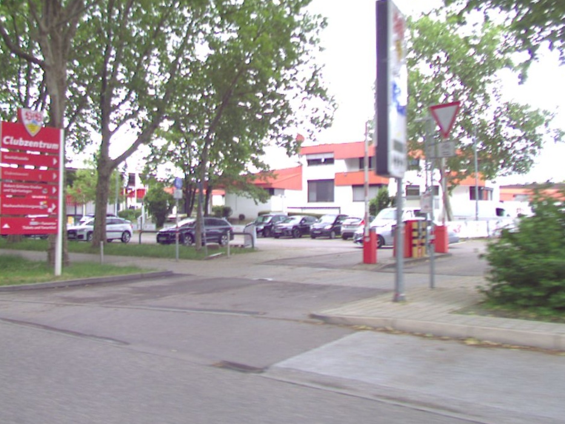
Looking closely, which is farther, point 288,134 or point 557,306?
point 288,134

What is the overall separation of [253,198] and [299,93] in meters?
32.2

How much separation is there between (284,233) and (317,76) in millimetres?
16116

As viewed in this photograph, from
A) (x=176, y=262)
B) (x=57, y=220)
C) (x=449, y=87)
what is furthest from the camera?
(x=449, y=87)

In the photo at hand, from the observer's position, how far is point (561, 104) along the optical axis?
37676mm

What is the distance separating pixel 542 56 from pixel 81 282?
1276cm

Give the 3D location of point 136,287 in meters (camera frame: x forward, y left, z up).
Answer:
(13.86, 3.40, -1.72)

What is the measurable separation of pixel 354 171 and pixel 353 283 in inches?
1694

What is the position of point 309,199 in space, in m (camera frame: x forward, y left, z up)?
(58.92, -2.47, 1.20)

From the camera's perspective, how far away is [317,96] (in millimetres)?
23696

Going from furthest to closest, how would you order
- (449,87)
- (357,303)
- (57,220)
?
(449,87)
(57,220)
(357,303)

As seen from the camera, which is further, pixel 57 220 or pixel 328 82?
pixel 328 82

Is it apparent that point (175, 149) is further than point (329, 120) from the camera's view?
Yes

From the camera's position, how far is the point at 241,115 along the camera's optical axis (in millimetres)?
28048

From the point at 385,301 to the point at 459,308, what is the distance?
4.07ft

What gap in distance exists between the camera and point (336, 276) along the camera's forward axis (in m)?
16.7

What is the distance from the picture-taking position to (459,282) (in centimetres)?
1495

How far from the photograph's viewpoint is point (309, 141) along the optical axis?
2540 centimetres

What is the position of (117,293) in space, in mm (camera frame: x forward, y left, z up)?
(12635, 3517, -1689)

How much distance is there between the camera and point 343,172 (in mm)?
56502

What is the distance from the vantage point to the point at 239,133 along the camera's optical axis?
25.7m

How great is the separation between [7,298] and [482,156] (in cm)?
3281

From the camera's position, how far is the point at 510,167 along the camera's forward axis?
38291 millimetres
